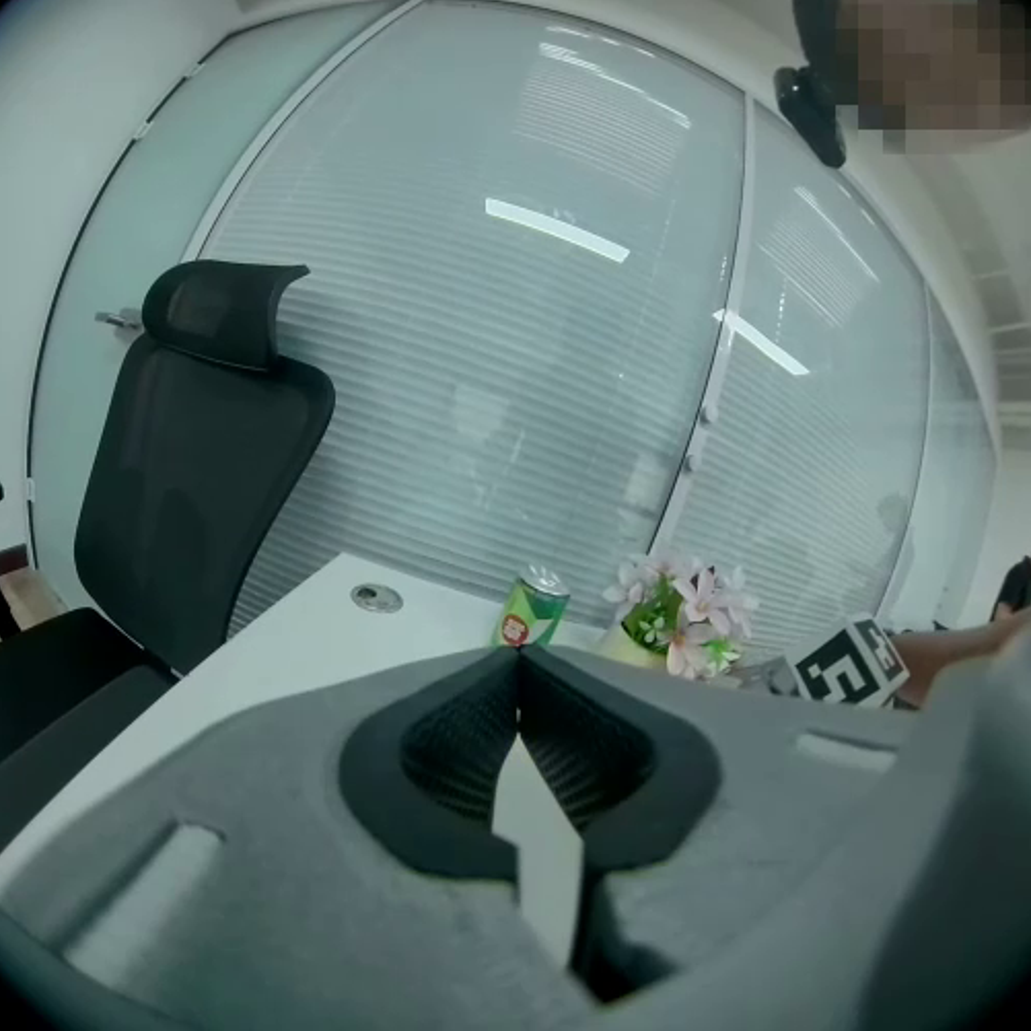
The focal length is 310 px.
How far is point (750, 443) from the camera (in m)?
0.553
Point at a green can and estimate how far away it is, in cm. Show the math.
Location: (536, 601)
Edges: (506, 600), (559, 623)
Size in pixels = √((559 − 506)² + (623 − 600)²) = 58 px
True size ≈ 6.3 cm
Depth = focal length × true size / size in pixels = 310 × 6.3 / 58 = 33.7 cm
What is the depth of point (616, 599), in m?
0.335
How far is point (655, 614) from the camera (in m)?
0.300
